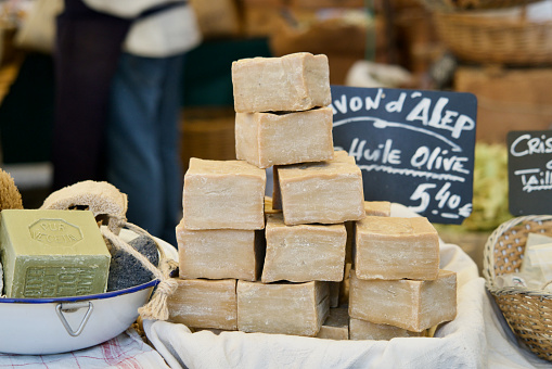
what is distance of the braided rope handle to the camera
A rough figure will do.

777 mm

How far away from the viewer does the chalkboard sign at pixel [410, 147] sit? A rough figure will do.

987 mm

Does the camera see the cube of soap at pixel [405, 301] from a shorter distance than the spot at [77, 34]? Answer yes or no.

yes

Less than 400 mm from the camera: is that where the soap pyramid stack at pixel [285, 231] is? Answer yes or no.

no

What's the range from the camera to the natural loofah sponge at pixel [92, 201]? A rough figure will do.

816 mm

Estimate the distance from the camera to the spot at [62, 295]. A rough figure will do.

742 mm

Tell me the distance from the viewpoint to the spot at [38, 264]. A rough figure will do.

727 mm

